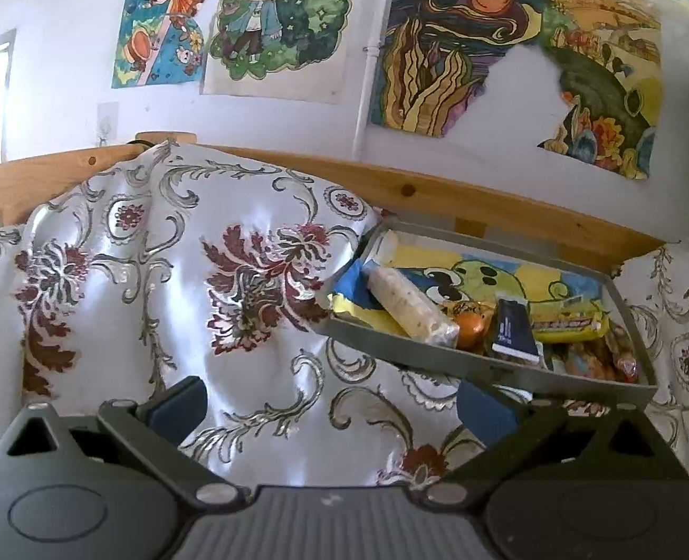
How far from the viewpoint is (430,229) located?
55.6 cm

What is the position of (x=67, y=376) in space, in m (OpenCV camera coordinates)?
(-0.223, 0.078, 0.252)

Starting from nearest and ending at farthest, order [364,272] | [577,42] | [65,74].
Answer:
[364,272], [577,42], [65,74]

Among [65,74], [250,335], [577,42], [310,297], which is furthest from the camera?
[65,74]

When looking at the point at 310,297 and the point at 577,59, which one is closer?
the point at 310,297

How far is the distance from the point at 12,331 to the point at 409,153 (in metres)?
0.600

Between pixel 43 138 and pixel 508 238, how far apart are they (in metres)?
1.081

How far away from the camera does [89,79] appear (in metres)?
0.665

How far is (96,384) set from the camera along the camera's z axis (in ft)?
0.873

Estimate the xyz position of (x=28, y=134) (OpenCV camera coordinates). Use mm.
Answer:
(-842, -396, 736)

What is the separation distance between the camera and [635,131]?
20.75 inches

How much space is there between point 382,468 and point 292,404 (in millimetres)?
92

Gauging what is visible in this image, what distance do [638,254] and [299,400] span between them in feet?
1.982

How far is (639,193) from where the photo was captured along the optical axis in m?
0.561

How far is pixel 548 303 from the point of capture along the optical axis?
18.48 inches

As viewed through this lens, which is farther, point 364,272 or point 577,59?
point 577,59

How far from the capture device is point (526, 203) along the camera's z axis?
55.3 cm

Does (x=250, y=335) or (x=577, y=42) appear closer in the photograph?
(x=250, y=335)

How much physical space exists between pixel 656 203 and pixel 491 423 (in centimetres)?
73.8

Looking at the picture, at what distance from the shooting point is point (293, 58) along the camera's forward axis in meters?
0.596

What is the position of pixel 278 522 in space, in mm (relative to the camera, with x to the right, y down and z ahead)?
(-10, 38, 52)

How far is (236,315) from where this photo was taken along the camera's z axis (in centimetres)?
36.2

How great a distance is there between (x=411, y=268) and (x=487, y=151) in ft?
0.864
